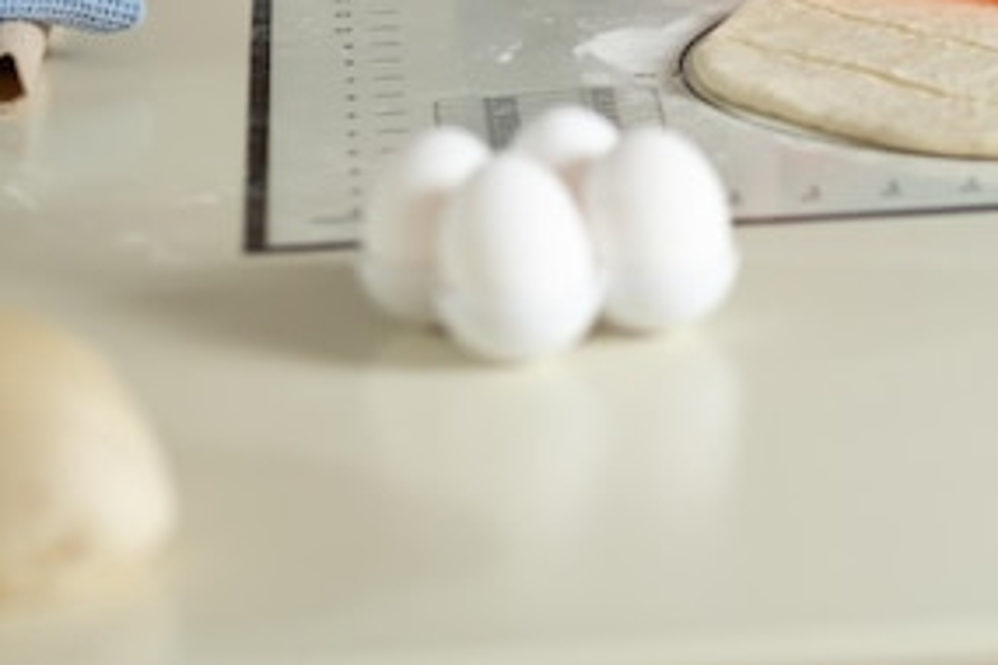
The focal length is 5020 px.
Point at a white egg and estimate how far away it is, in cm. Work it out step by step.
Position in the image: (516, 264)
Opposite edges: (506, 155), (527, 358)
Size in the image = √((527 − 506)² + (358 − 155)²) = 204 px
Physical size ≈ 6.3 cm
Depth = focal length × physical size / size in the image = 5020 × 6.3 / 204 = 155.0 cm
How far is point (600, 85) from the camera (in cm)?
181.6
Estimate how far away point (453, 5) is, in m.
1.915
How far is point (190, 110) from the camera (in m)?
1.822
